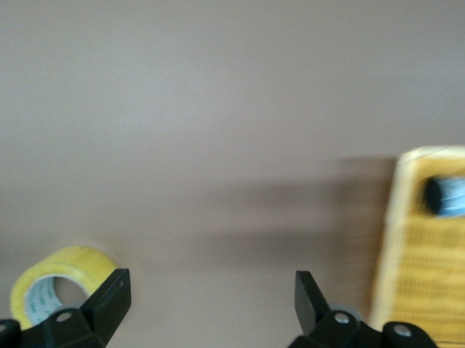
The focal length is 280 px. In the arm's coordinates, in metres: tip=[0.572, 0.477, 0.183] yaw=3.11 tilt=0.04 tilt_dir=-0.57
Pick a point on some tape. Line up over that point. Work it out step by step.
Tape: at (51, 290)
Spot straight below the gripper: (229, 207)
Error right in the picture: about -0.233 m
Error up in the picture: about -0.107 m
Picture right, in the arm's axes = (cos(yaw), sin(yaw)) = (cos(3.11), sin(3.11)) = (-1.000, 0.032)
Picture up, in the arm's axes = (-sin(yaw), cos(yaw)) = (-0.032, -1.000)
Move = error right * picture right + error up * picture up = -0.233 * (-1.000, 0.032) + (-0.107) * (-0.032, -1.000) = (0.236, 0.100) m
Target = tip + move = (0.572, 0.477) + (0.236, 0.100) = (0.808, 0.577) m
Length of the move = sqrt(0.236^2 + 0.100^2) = 0.256 m
Lined up to begin with (within 0.02 m)? 0.256 >= 0.02, so no
